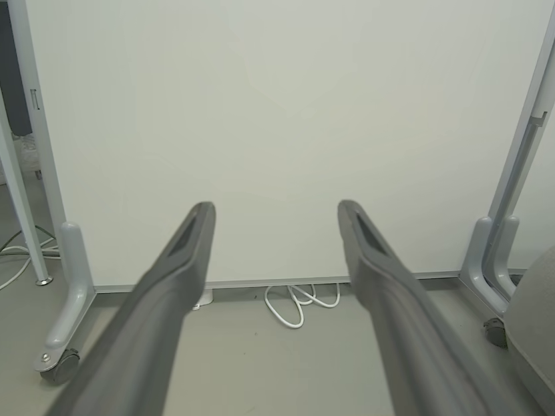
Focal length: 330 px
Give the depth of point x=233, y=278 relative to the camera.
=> I'd say 0.795 m.
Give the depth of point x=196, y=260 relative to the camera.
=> I'd say 0.087 m.
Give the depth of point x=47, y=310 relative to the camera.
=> I'd say 0.806 m.
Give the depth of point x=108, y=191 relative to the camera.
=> I'd say 0.667 m.
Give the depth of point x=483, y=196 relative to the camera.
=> I'd say 0.764 m.
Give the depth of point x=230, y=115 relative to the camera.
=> I'd say 0.619 m.
